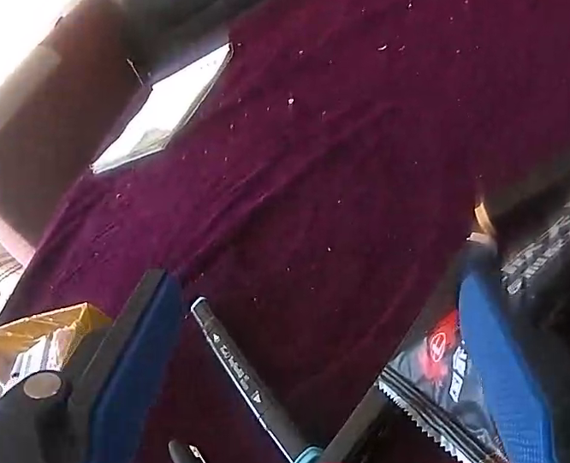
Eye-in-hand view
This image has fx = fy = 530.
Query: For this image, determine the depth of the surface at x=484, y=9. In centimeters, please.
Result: Maybe 31.9 centimetres.
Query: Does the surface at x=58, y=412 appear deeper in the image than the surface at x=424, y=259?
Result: nope
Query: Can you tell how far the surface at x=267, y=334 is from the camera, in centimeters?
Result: 27.3 centimetres from the camera.
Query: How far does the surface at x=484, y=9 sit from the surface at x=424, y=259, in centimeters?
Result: Roughly 19.9 centimetres.
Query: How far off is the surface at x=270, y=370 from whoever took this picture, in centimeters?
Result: Estimated at 25.4 centimetres.
